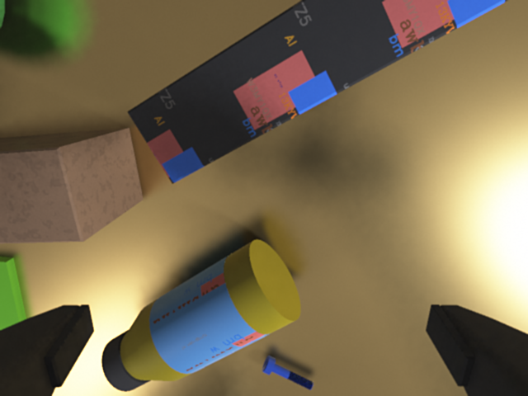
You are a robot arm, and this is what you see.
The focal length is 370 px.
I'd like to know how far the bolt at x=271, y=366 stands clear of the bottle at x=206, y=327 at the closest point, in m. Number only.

0.028

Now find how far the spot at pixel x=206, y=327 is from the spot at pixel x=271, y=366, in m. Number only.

0.065

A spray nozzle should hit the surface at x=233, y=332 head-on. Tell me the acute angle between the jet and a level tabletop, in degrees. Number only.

80

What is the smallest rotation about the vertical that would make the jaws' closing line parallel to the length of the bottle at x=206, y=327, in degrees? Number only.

36

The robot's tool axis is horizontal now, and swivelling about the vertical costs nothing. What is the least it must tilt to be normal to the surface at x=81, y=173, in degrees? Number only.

0

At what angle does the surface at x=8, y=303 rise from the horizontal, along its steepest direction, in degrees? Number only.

0

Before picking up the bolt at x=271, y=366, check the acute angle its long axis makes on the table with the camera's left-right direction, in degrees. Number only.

25

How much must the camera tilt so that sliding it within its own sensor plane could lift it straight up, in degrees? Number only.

70

